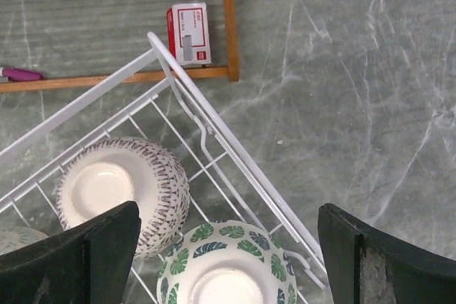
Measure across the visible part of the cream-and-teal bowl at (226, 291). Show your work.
True size ≈ 11.4 cm
Opposite edges: (158, 299), (296, 287)
Size in the image = √((296 − 158)² + (299 − 287)²) = 139 px
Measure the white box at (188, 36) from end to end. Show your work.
True size ≈ 6.8 cm
Opposite edges: (185, 3), (191, 65)
Size in the image = √((191 − 185)² + (65 − 3)²) = 62 px
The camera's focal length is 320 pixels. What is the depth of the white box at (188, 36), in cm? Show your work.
Distance = focal length × true size ÷ size in the image = 320 × 6.8 ÷ 62 = 35.1 cm
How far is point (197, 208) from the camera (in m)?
0.334
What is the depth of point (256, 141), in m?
0.353
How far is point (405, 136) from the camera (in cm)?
35.9
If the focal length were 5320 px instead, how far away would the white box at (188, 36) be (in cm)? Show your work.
Distance = focal length × true size ÷ size in the image = 5320 × 6.8 ÷ 62 = 583.5 cm
